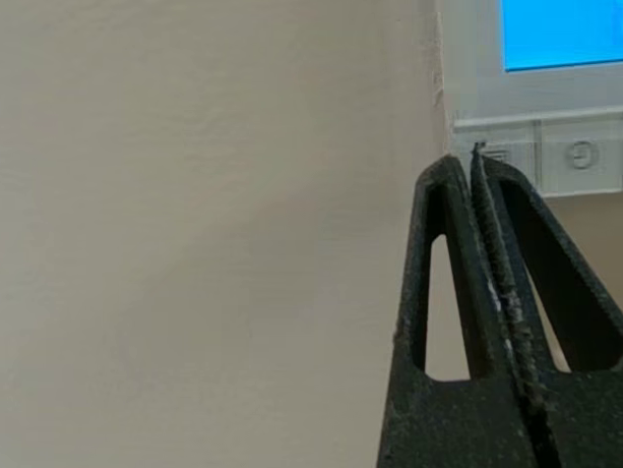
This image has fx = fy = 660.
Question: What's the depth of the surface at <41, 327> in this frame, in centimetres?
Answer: 15.9 centimetres

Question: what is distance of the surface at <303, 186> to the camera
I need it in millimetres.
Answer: 137 millimetres

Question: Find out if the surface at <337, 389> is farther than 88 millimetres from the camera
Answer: Yes

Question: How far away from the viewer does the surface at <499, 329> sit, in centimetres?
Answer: 8.3 centimetres

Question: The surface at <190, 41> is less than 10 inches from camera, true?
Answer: Yes

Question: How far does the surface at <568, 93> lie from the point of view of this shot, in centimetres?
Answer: 10.9 centimetres

